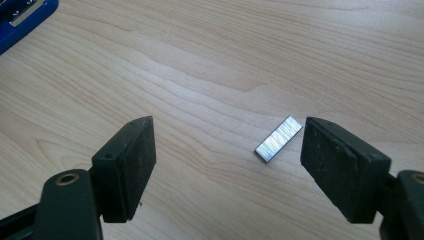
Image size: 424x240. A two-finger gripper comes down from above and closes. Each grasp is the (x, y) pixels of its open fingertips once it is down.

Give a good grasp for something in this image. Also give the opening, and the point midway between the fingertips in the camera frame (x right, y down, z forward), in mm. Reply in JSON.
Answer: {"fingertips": [[260, 123], [297, 157]], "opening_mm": 35, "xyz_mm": [48, 14, 156]}

